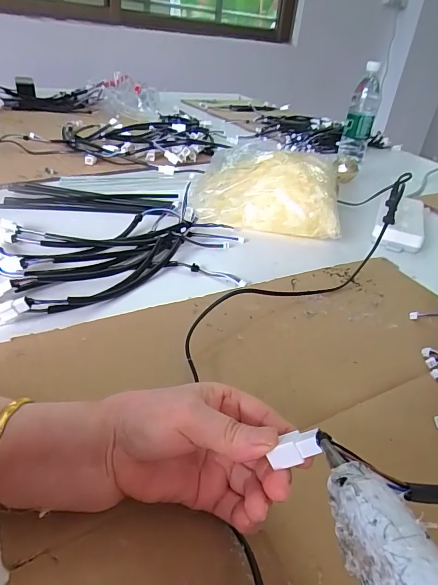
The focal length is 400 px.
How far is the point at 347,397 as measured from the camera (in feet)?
1.157

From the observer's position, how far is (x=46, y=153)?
0.810 metres

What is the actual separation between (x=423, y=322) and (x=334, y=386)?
0.168 metres

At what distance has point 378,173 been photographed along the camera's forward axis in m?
1.093

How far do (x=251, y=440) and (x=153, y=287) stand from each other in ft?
0.945

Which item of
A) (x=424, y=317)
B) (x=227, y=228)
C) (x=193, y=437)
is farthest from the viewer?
(x=227, y=228)

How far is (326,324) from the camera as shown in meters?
0.431

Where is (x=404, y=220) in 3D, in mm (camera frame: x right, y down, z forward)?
(312, -121, 664)

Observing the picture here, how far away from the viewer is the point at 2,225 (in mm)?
515

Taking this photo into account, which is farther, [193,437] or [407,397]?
[407,397]

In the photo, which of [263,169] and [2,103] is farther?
[2,103]

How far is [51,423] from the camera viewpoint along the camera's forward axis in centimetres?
22.8

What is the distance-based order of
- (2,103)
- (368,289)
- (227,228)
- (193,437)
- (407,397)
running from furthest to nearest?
1. (2,103)
2. (227,228)
3. (368,289)
4. (407,397)
5. (193,437)

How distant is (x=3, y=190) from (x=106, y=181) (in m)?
0.164

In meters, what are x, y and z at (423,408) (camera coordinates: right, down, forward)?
(0.179, 0.101, 0.346)

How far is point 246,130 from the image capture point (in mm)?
1288

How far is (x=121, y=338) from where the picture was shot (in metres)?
0.387

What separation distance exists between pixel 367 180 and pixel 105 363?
3.039 ft

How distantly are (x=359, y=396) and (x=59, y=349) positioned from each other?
0.273 meters

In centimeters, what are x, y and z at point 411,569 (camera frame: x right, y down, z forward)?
(6.1, 8.8, 12.6)

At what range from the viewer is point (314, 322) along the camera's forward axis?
0.433m

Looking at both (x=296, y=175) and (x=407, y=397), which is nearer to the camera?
(x=407, y=397)

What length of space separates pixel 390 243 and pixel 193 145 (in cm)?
50.1
